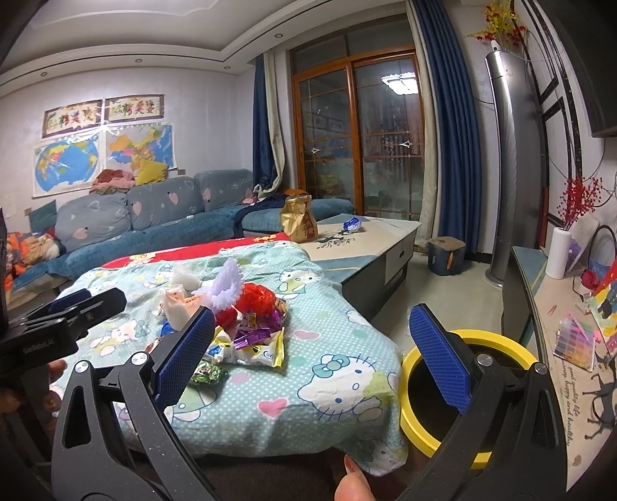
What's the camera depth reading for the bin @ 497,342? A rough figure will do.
Around 1 foot
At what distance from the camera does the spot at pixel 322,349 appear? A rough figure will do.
Around 1 foot
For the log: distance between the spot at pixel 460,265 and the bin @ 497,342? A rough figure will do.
Around 5 feet
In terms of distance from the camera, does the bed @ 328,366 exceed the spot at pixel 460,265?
No
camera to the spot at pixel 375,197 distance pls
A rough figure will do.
Around 8 feet
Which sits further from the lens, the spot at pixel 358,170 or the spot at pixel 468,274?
The spot at pixel 358,170
